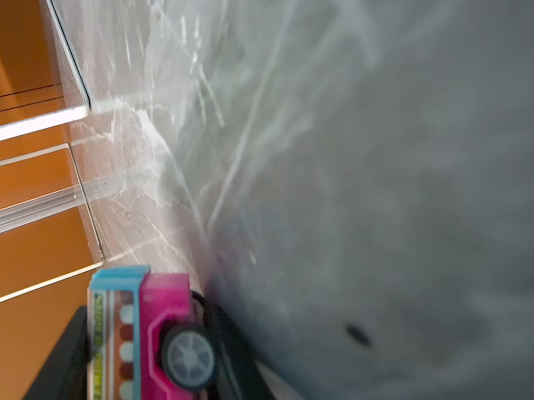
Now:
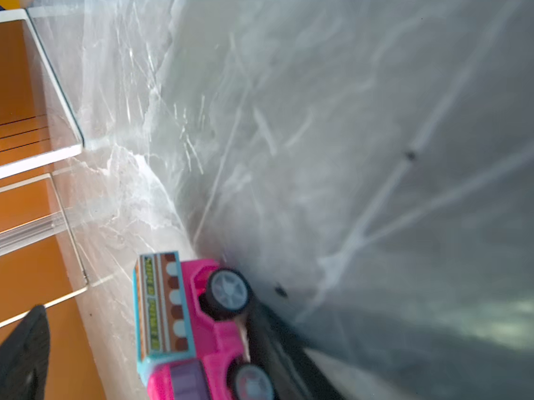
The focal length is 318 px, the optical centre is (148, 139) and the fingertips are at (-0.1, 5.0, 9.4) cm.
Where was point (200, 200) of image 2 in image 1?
[219, 168]
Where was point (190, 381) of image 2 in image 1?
out of view
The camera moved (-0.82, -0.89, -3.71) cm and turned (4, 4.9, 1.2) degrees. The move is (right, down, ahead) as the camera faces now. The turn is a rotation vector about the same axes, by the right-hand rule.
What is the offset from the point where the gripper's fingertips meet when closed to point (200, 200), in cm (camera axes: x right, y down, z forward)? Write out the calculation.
Same point in image 1: (219, 168)
Lens distortion: small, but non-square pixels can throw off triangulation
Depth by eye ~ 11.2 cm
Right of the camera ~ 1.8 cm
Down from the camera ~ 2.0 cm
From the fingertips = (right, down, depth) - fingertips = (1.8, 2.0, 11.2) - (-0.1, 5.0, 9.4) = (1.9, -3.0, 1.8) cm
Is that point where the fingertips would close? no
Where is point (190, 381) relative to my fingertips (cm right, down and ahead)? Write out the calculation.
Same point in image 1: out of view, so can't triangulate
Depth by eye ~ 7.6 cm
Right of the camera ~ 1.0 cm
Down from the camera ~ 5.4 cm
From the fingertips = (right, down, depth) - fingertips = (1.0, 5.4, 7.6) - (-0.1, 5.0, 9.4) = (1.1, 0.4, -1.8) cm
Is that point where the fingertips would close? yes
